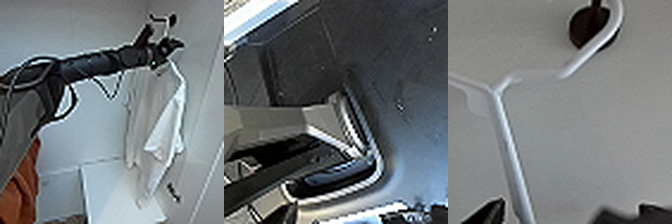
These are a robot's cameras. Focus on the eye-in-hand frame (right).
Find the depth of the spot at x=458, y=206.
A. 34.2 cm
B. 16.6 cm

B. 16.6 cm

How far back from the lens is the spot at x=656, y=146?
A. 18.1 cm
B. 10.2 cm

A. 18.1 cm

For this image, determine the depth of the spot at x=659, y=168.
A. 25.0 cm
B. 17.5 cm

B. 17.5 cm

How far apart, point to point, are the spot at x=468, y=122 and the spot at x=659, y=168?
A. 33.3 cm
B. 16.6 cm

B. 16.6 cm

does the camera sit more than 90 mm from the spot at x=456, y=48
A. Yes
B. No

A. Yes

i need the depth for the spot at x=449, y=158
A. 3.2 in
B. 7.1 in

B. 7.1 in

